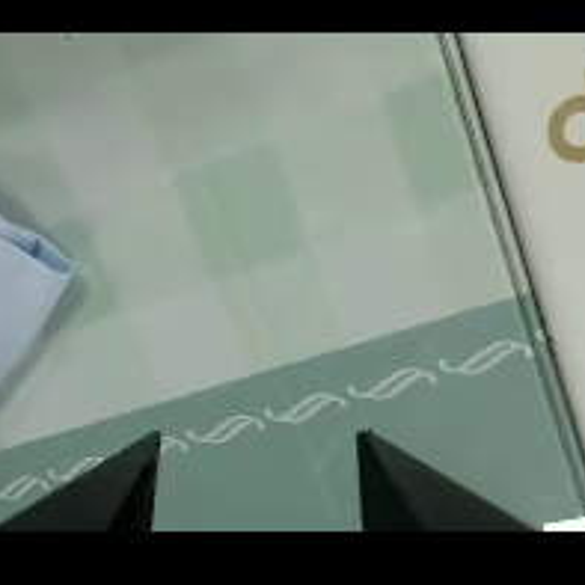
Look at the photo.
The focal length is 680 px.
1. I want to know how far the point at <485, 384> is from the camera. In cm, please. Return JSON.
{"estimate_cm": 27.4}
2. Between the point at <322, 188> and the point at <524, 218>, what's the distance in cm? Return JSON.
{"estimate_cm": 7.7}
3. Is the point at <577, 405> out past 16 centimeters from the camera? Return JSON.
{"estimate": true}
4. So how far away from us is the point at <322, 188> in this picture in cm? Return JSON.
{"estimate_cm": 26.4}
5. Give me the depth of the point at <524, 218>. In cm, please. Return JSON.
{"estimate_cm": 26.5}
